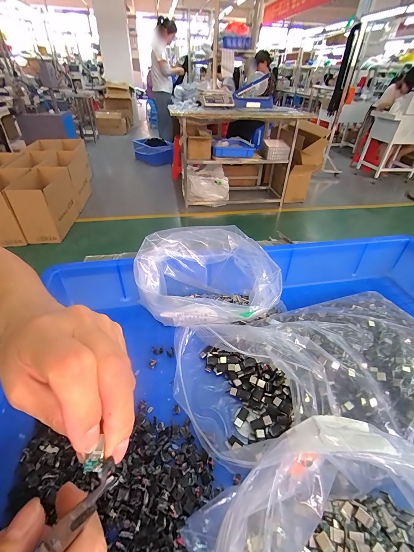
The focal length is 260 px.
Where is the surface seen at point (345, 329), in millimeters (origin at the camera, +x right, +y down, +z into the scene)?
(157, 60, 292)

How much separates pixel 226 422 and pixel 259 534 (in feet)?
0.335

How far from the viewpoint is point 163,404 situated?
0.879ft

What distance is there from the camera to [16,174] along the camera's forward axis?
2.182 m

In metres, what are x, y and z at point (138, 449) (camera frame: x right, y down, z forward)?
(-0.062, 0.156, 0.231)

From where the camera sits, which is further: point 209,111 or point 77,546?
point 209,111

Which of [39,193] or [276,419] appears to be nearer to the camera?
[276,419]

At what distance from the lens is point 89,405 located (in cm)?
11.7

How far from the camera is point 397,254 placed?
43.3 centimetres

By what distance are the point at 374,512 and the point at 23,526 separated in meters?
0.230

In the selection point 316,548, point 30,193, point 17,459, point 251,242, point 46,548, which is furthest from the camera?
point 30,193

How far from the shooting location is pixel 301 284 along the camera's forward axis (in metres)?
0.424

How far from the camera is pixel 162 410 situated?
0.262 meters

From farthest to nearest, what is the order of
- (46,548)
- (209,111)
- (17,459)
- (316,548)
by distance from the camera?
(209,111) > (17,459) > (316,548) > (46,548)

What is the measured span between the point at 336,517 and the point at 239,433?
90mm

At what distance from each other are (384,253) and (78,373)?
47.9cm

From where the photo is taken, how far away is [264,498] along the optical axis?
16.3cm

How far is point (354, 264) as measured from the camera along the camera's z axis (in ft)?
1.392

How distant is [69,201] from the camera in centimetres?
235.0

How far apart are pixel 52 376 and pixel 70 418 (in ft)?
0.068

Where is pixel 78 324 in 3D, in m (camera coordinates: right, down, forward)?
(-0.072, 0.027, 0.144)

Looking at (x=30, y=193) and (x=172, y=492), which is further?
(x=30, y=193)

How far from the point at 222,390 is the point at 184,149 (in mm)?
2618
